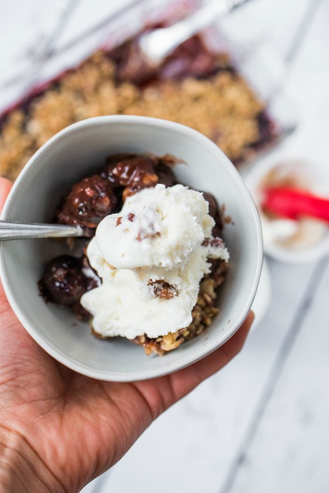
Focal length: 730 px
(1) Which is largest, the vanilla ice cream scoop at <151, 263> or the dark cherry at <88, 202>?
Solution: The vanilla ice cream scoop.
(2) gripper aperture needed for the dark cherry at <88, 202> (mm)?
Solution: 21 millimetres.
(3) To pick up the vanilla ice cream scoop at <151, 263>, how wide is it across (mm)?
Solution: 51 millimetres.
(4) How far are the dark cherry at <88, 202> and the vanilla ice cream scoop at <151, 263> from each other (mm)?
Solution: 52 millimetres.
